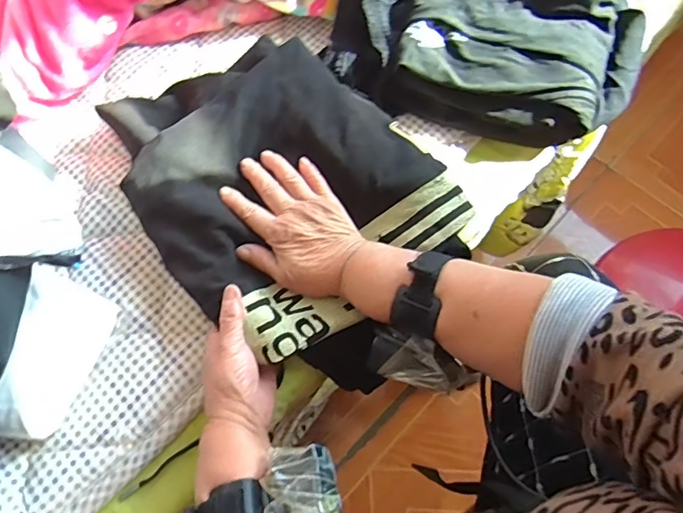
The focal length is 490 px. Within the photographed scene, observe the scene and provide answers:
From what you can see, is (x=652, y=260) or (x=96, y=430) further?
(x=652, y=260)

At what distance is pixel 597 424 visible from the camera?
1.003 feet

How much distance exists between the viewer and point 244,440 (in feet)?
1.174

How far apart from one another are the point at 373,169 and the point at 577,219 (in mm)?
1330

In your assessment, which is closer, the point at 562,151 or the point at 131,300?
the point at 131,300

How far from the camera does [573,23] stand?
52.7 centimetres

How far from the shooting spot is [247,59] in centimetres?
51.0

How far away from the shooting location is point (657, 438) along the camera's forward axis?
277 mm

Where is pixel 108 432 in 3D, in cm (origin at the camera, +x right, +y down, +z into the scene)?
(-20.7, 15.4, 41.8)

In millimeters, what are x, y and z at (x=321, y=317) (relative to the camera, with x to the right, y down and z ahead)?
(-19, 52, 429)

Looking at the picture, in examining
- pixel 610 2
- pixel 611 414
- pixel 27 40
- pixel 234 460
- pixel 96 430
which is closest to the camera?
pixel 611 414

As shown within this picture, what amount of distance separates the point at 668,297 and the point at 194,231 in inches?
40.82

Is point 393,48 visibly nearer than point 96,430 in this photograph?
No

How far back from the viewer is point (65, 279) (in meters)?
0.456

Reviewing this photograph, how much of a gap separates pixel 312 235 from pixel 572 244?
1442mm

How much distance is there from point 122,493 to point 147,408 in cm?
7.0

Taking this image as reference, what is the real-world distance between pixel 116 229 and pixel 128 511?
0.261 metres

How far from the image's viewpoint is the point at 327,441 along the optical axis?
1.178 meters

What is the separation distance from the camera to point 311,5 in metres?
0.546

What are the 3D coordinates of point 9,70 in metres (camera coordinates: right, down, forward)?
(-0.348, -0.195, 0.460)

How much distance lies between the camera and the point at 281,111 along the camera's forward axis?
463 millimetres

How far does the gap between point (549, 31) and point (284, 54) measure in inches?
10.83

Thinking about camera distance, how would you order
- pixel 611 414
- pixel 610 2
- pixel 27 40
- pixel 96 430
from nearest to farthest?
pixel 611 414
pixel 96 430
pixel 27 40
pixel 610 2
